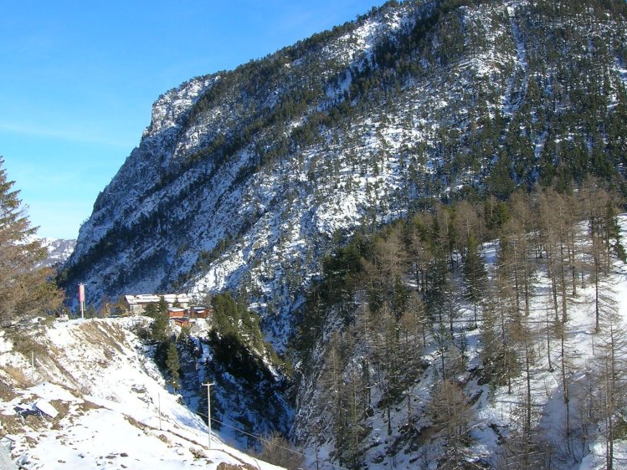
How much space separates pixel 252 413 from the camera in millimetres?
67447

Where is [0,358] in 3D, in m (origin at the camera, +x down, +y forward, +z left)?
(8.20, 35.74, 20.77)

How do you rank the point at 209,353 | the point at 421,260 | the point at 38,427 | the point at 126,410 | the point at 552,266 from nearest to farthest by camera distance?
the point at 38,427 < the point at 126,410 < the point at 552,266 < the point at 421,260 < the point at 209,353

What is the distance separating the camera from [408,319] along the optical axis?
170ft

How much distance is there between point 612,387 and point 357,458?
22.0 metres

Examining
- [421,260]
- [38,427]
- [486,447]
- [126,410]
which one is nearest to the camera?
[38,427]

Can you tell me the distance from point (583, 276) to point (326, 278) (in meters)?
31.1

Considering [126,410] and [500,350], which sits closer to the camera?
[126,410]

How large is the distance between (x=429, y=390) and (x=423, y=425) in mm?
3294

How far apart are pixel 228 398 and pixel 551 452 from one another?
40.1 m

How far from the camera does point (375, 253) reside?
6622 centimetres

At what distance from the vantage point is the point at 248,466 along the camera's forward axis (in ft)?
52.7

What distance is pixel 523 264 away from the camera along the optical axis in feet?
175

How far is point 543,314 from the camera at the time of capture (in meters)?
54.2

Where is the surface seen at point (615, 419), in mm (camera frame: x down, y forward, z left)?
(12326, 36870, -20177)

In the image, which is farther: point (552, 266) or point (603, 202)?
point (603, 202)

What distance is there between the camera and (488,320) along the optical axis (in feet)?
155

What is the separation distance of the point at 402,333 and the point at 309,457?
1512 centimetres

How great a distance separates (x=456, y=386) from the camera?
43445 millimetres

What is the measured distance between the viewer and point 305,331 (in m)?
78.0

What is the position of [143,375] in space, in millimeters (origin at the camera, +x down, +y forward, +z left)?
(15955, 61283, 19218)

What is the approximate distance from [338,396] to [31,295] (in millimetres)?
31200

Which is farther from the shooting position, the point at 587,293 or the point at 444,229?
the point at 444,229
